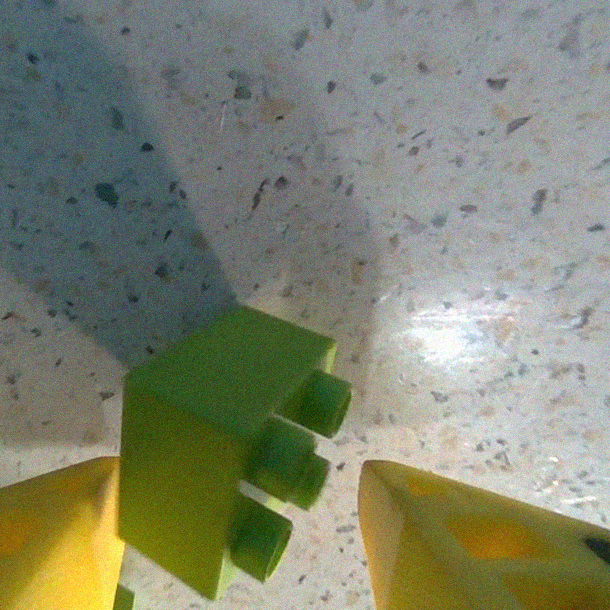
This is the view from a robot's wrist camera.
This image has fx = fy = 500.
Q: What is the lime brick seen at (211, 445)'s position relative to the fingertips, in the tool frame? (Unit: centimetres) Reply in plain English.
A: To land the fingertips on the lime brick seen at (211, 445), translate the gripper 0.4 centimetres to the left, 2.4 centimetres up and 1.5 centimetres back.
